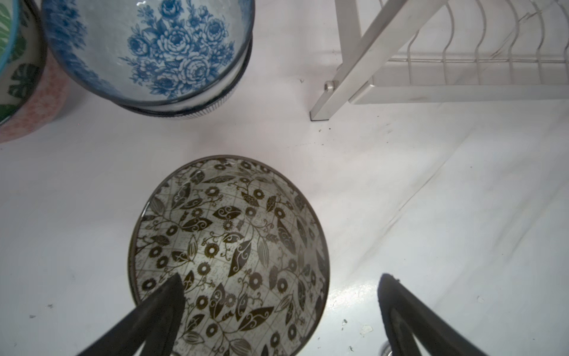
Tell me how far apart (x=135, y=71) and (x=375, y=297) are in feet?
0.913

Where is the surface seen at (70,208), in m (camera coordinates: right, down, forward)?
(-0.173, 0.027, 0.163)

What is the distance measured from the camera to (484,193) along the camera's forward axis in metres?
0.229

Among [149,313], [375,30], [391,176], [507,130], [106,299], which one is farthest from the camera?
[507,130]

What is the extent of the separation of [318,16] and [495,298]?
1.144 ft

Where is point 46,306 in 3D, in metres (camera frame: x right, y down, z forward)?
(-0.185, 0.098, 0.156)

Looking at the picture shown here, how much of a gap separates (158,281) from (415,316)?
14.1 centimetres

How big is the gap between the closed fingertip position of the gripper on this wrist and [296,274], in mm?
42

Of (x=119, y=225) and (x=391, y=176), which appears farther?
(x=391, y=176)

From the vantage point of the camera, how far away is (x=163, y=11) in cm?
15.4

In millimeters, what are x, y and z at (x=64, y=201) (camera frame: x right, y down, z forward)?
(-177, 21, 162)

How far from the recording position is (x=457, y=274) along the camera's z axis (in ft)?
0.709

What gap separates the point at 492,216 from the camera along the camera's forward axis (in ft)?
0.749

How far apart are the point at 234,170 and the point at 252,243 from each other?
64mm

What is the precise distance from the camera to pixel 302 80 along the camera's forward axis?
20.2 cm

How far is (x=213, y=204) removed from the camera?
149 millimetres

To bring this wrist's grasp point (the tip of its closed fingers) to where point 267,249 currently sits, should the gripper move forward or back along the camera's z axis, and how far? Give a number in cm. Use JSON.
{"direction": "forward", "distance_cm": 5.8}

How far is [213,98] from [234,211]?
0.078 metres

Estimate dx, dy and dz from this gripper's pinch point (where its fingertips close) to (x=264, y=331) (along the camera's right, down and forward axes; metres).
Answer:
(-0.011, 0.041, 0.029)

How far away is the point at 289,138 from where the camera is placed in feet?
0.642

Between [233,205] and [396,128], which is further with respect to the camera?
[396,128]

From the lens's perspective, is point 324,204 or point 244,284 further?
point 324,204

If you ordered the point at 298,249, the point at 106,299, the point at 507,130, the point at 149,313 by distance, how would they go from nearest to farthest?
the point at 149,313
the point at 298,249
the point at 106,299
the point at 507,130

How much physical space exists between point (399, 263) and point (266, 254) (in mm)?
146

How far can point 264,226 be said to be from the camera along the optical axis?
154mm

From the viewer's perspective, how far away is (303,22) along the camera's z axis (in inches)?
8.16

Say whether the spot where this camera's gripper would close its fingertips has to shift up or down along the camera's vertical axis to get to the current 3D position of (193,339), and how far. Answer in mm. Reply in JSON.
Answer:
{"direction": "down", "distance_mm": 45}
